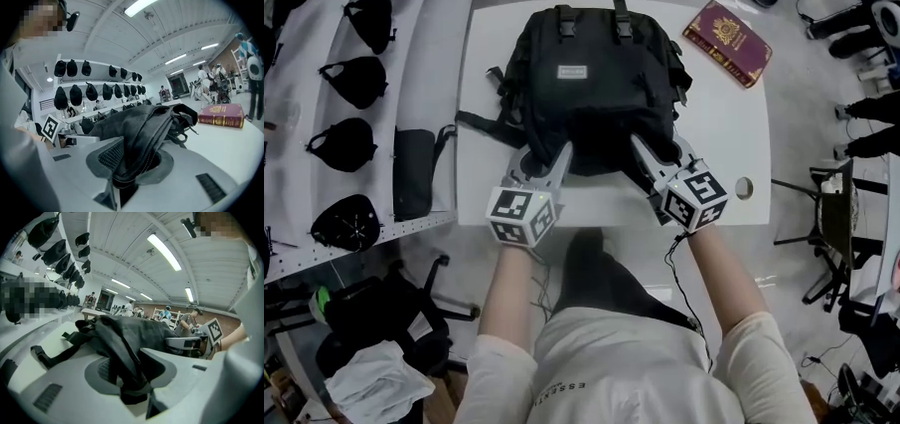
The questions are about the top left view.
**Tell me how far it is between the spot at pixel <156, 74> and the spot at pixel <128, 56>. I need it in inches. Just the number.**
131.1

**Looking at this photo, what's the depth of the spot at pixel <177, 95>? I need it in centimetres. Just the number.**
425.8

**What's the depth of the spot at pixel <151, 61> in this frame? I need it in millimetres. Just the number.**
2925

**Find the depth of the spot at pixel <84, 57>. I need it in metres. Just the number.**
1.427

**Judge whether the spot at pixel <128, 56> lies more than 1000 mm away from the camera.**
yes

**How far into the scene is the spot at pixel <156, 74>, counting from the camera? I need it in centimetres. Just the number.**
455.8

